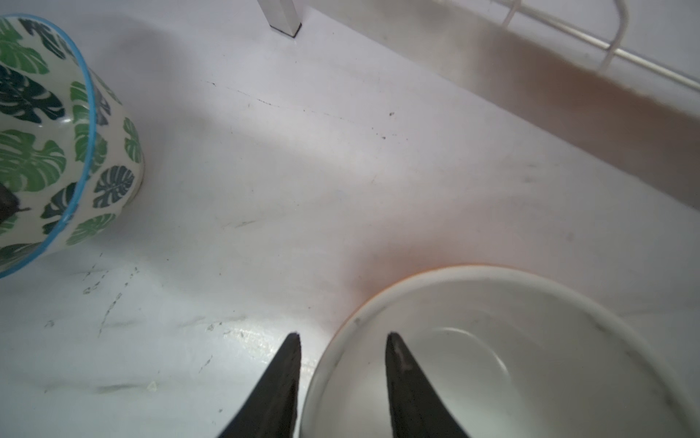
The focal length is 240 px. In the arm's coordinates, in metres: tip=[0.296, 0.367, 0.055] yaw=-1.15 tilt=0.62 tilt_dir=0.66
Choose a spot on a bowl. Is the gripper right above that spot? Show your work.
Bowl: pixel (71, 157)
Going straight down, the gripper lands at: (338, 347)
Offset right in the image ≈ -0.188 m
Offset up in the image ≈ 0.092 m
Image right, in the arm's axes = (cos(yaw), sin(yaw)) = (cos(-1.15), sin(-1.15)) = (0.408, -0.913)
Image up, in the arm's axes = (-sin(yaw), cos(yaw)) = (0.913, 0.408)
Move = offset right · image right + offset up · image up = -0.188 · (0.408, -0.913) + 0.092 · (0.913, 0.408) = (0.007, 0.209) m
New position = tip + move = (0.296, 0.367) + (0.007, 0.209) = (0.303, 0.576) m
Distance to move = √(0.007² + 0.209²) = 0.209 m
Lined up (within 0.02 m)? 0.209 ≥ 0.02, so no
